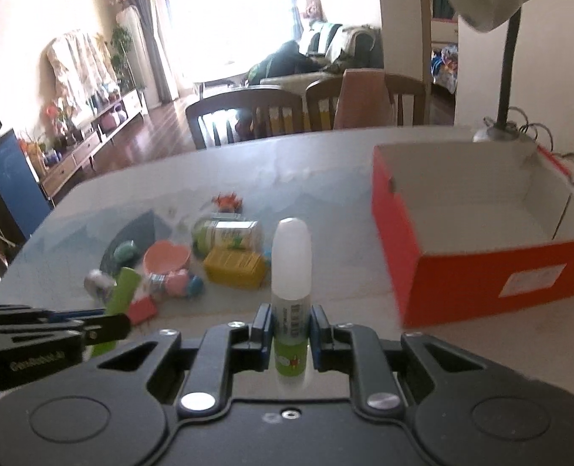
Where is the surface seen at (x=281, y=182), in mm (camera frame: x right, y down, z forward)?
(-9, -87, 540)

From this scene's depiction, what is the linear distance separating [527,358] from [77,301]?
1.875 ft

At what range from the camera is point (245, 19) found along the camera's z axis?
12.347ft

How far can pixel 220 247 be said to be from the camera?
0.385 metres

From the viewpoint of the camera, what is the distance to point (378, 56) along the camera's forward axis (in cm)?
177.4

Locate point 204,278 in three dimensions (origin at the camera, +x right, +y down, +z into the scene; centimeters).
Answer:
(-10.4, 5.7, 38.7)

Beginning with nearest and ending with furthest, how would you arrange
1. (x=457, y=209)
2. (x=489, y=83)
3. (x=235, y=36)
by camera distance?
1. (x=457, y=209)
2. (x=489, y=83)
3. (x=235, y=36)

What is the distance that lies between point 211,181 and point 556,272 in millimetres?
558

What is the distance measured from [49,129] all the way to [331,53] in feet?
8.984

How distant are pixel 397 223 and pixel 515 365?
194 mm

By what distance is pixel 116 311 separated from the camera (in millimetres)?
215

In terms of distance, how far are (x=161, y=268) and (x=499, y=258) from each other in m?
0.380

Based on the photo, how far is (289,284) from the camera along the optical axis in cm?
11.1

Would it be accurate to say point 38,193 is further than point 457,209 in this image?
Yes

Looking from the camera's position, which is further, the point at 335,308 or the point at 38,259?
the point at 38,259

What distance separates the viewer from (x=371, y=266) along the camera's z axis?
14.36 inches

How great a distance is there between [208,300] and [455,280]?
267 mm

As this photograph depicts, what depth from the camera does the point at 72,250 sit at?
0.486 m

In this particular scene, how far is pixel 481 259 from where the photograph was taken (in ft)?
0.720

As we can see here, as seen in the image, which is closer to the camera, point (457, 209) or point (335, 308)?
point (335, 308)

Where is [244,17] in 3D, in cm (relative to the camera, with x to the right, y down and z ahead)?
(-61.9, -309.9, 374.2)

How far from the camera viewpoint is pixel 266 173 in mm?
569

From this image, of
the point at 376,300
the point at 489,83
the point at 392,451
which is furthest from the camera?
the point at 489,83
